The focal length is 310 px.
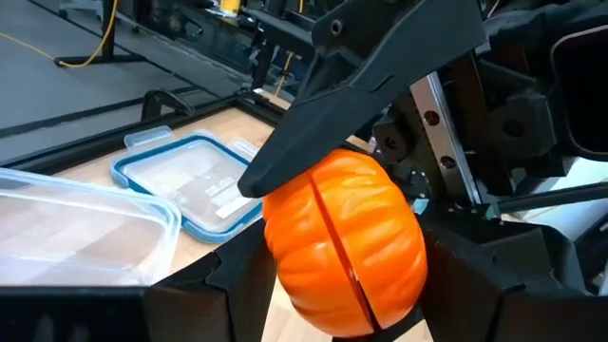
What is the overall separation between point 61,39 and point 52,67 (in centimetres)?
61.3

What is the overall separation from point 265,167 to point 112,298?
0.144ft

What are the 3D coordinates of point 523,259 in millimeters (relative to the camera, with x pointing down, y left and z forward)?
(28, -72, 101)

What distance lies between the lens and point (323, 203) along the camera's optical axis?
70 mm

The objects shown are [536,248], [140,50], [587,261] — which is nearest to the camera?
[536,248]

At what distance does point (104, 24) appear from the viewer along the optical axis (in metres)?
2.208

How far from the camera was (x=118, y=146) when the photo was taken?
386mm

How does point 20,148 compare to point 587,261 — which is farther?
point 20,148

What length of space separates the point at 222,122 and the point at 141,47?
10.319 feet

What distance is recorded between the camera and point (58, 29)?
2.660 metres

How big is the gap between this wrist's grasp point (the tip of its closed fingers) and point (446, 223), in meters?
0.045

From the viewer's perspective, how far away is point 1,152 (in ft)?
4.519

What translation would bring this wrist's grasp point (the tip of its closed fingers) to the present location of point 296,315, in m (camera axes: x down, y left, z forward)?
(0.117, 0.020, 0.184)

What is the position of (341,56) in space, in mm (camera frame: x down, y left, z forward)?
(-43, -13, 113)

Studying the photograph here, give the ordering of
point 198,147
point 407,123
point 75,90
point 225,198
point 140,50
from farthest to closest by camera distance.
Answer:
1. point 140,50
2. point 75,90
3. point 198,147
4. point 225,198
5. point 407,123

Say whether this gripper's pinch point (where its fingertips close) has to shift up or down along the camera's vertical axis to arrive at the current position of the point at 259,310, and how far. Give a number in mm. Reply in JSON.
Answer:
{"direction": "down", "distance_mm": 18}

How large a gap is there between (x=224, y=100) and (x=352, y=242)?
59.9 cm

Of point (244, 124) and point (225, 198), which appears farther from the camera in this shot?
point (244, 124)

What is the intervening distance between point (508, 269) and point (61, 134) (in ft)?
6.781

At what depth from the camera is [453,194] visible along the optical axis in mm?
131

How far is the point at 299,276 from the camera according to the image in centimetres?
6.9

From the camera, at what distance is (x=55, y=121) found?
1.681 m

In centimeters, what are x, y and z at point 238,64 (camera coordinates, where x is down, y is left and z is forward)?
(-123.6, 76.4, 344.8)

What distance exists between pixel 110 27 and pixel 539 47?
269.3cm

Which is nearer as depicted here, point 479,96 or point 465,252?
point 465,252

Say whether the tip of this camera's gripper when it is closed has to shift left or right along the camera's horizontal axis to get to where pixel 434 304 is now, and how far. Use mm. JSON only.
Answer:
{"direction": "right", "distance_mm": 21}

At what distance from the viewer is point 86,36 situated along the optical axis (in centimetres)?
276.6
